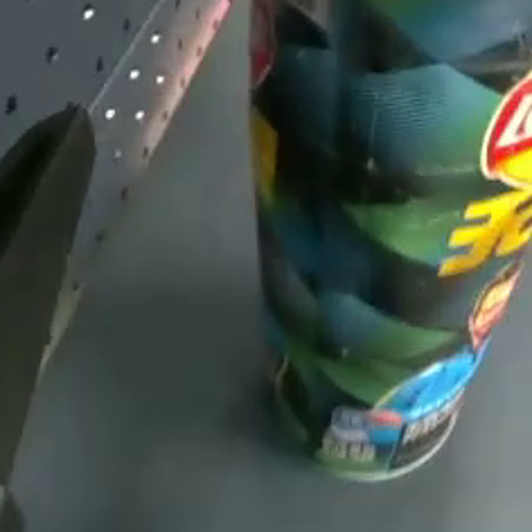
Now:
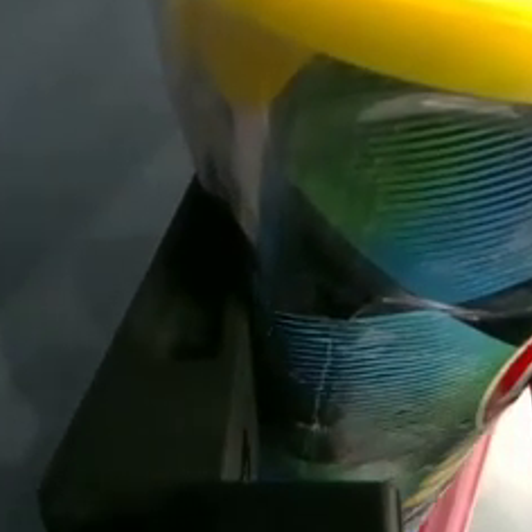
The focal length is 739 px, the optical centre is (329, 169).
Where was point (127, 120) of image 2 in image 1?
hidden
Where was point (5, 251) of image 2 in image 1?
hidden
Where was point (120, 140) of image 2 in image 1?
hidden
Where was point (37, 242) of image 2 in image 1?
hidden
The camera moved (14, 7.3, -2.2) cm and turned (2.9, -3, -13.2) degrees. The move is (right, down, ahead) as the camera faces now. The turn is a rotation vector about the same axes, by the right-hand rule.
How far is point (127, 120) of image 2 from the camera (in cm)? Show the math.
Match in image 1: hidden, so can't triangulate
Estimated depth ≈ 32.1 cm
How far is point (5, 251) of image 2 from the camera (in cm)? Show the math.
Match in image 1: hidden, so can't triangulate
Estimated depth ≈ 26.6 cm
